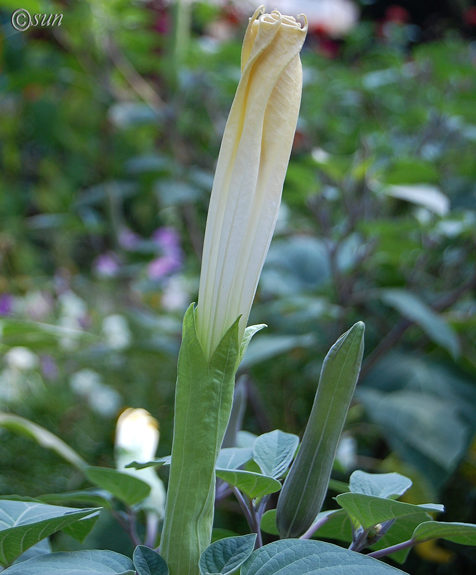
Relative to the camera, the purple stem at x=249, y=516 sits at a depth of 10 in.
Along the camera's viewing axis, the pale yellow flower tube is 9 in out.
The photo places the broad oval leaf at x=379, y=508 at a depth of 9 in.
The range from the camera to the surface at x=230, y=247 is 9 in.
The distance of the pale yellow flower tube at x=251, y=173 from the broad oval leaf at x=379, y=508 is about 4 in.
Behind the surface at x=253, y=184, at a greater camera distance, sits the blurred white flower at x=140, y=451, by 3 in.
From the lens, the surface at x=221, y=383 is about 9 in away.
